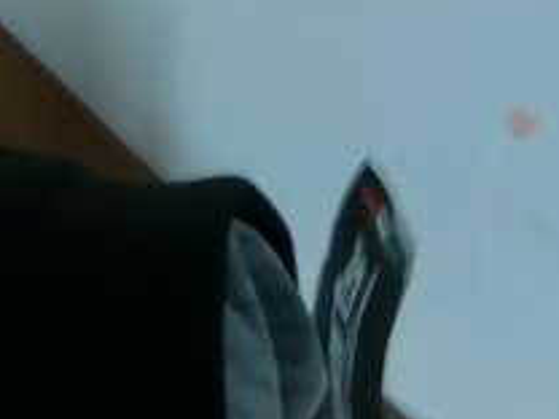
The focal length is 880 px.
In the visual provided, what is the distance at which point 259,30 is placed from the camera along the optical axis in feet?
1.192

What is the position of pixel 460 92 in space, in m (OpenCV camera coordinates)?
(0.069, -0.046, 0.341)

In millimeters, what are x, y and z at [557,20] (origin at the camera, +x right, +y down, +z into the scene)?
(96, -66, 308)

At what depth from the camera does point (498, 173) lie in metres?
0.356

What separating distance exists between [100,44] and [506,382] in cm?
24.9

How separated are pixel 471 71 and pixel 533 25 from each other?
3.0 cm

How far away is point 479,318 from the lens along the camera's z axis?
15.96 inches

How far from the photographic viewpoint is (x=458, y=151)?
1.173ft

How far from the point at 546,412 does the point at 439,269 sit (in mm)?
89

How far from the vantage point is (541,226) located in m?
0.362

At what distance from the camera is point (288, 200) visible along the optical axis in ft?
1.354

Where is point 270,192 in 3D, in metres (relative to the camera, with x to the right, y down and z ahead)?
(-0.005, -0.009, 0.414)

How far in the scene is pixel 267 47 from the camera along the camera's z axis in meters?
0.366

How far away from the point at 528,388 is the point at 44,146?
253 millimetres

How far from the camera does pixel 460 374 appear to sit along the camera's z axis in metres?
0.432

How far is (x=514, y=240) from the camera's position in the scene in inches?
14.63
